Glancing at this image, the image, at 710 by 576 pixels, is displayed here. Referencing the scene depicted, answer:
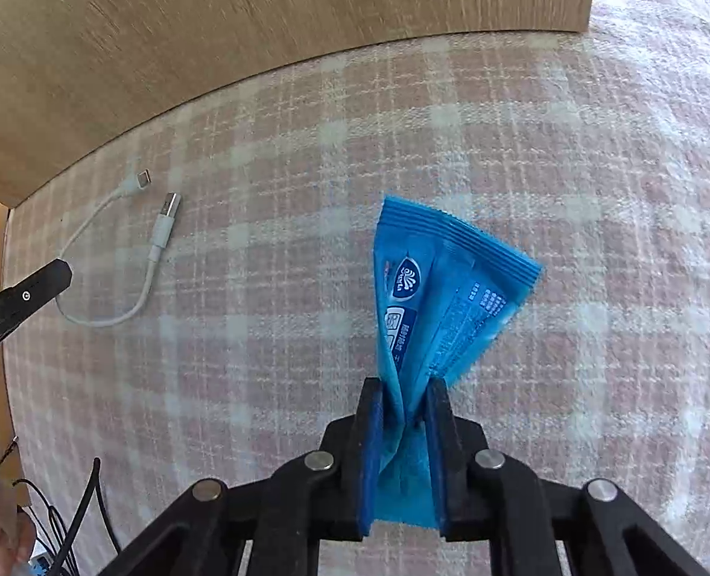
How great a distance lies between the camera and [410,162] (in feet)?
0.447

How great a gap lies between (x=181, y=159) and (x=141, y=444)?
6.37 inches

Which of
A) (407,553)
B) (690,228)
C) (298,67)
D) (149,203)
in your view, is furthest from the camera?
(149,203)

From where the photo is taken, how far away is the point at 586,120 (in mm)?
114

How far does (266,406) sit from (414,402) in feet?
0.229

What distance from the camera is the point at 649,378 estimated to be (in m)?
0.101

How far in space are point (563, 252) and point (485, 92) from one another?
0.235 ft

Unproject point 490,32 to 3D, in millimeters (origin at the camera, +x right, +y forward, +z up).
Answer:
(56, 129, 115)

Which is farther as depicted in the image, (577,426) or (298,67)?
(298,67)

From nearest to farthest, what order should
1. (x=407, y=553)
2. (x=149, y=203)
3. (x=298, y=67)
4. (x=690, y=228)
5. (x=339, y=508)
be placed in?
(x=339, y=508), (x=690, y=228), (x=407, y=553), (x=298, y=67), (x=149, y=203)

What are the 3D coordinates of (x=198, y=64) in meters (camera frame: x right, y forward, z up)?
(-0.084, 0.154, 0.113)

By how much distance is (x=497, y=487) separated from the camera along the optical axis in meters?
0.065

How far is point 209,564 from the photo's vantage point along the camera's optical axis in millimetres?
50

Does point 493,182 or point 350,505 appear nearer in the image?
point 350,505

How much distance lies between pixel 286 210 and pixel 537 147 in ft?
0.340

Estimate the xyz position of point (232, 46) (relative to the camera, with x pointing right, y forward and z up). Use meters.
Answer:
(-0.063, 0.144, 0.115)

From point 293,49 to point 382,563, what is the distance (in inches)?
9.34

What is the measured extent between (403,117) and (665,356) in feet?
0.457

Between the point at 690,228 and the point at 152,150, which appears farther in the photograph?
the point at 152,150

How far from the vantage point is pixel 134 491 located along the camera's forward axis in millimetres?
183

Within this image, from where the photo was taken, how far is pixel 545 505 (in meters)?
0.056

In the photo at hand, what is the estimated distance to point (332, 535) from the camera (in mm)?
64

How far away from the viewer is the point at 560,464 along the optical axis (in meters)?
0.110
